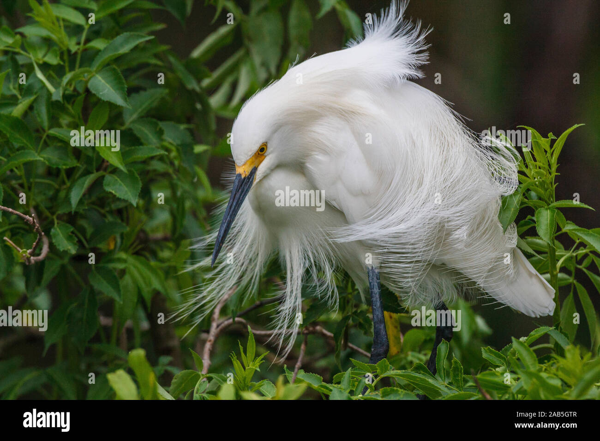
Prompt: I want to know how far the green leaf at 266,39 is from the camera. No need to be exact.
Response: The depth of the green leaf at 266,39 is 79 cm.

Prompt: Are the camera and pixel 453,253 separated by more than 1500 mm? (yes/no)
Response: No.

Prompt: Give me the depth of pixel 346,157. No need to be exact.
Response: Pixel 346,157 sits 63 cm from the camera.

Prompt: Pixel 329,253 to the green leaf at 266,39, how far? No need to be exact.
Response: Between pixel 329,253 and the green leaf at 266,39, the distance is 21 cm.

